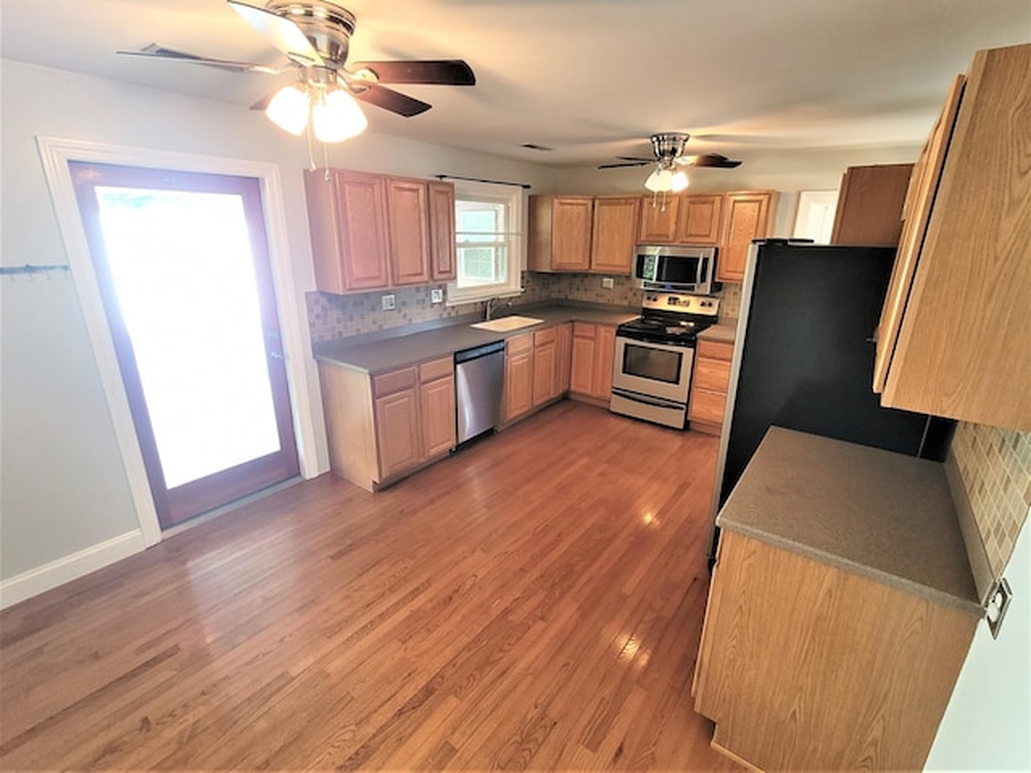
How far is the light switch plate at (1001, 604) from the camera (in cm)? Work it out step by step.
Edges: (1007, 580), (989, 631)
Actual size: about 12.0 cm
Size in pixels = sqrt((1007 - 989)^2 + (631 - 580)^2) = 54 px
Focal length: about 470 px
Distance from the camera = focal length * actual size / size in pixels = 470 * 12.0 / 54 = 104.4 cm
